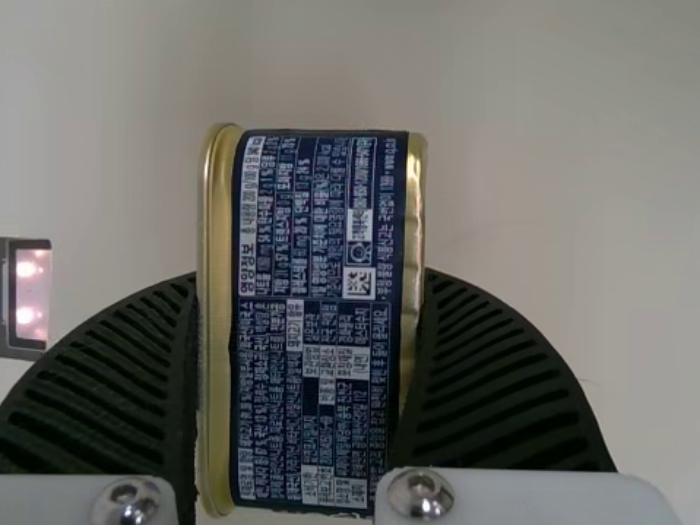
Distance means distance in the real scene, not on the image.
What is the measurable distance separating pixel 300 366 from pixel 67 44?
25.6 centimetres

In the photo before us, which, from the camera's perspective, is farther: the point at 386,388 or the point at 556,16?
the point at 556,16

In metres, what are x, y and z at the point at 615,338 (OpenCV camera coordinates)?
(0.098, 0.028, 0.210)

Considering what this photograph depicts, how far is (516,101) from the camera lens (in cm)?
22.4

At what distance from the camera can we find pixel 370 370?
114mm

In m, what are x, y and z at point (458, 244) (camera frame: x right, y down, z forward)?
(0.043, -0.007, 0.228)

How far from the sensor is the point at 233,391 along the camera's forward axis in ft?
0.386

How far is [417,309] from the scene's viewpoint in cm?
11.4

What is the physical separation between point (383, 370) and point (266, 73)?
0.182 metres

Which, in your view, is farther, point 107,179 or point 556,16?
point 107,179

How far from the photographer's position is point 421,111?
235 millimetres

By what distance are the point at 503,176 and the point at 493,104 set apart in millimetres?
29

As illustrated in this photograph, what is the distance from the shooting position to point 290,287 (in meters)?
0.117

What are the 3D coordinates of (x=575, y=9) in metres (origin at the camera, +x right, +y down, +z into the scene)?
(0.086, -0.097, 0.219)

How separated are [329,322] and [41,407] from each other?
53 mm

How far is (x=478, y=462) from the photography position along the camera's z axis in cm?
8.1

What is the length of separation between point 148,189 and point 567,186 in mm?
187

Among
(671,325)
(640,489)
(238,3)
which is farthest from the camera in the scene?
(238,3)

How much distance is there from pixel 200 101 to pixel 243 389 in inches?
7.27

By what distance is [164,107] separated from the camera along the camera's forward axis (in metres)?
0.271

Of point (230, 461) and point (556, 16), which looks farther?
point (556, 16)

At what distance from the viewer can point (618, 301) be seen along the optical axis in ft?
0.689

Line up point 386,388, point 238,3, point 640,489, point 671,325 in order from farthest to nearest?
point 238,3 > point 671,325 > point 386,388 > point 640,489
